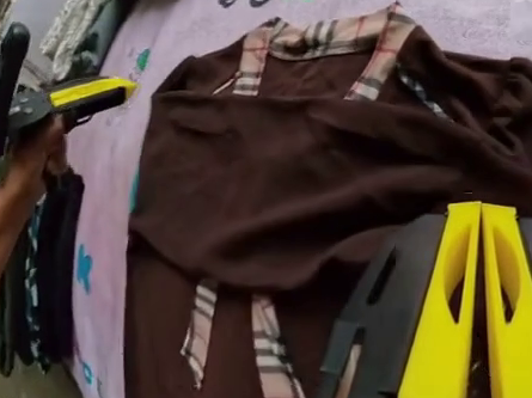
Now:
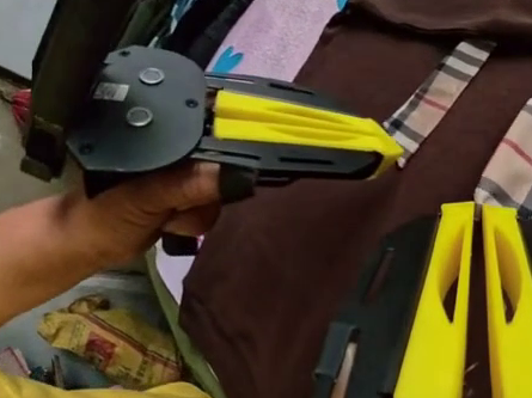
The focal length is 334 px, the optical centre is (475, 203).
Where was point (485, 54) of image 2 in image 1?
[214, 296]
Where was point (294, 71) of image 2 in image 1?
[124, 288]
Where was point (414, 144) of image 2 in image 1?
[200, 370]
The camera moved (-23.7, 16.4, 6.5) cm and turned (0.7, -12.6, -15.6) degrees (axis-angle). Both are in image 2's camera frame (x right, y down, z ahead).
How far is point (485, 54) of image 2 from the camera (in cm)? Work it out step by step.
Match in image 1: (214, 296)
Lens distortion: too large to triangulate
Depth ≈ 27.8 cm
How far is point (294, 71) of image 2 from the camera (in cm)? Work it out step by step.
Match in image 1: (124, 288)
Lens distortion: too large to triangulate
Depth ≈ 37.1 cm
